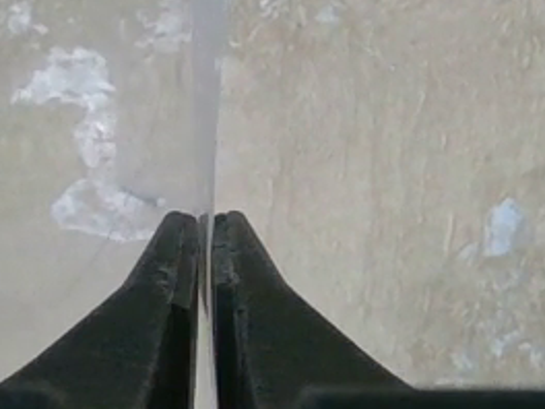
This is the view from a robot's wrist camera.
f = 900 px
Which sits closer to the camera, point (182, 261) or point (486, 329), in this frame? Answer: point (182, 261)
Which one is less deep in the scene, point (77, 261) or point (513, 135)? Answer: point (513, 135)
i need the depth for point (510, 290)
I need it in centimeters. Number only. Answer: 23.8
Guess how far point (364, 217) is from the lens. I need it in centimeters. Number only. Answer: 24.2
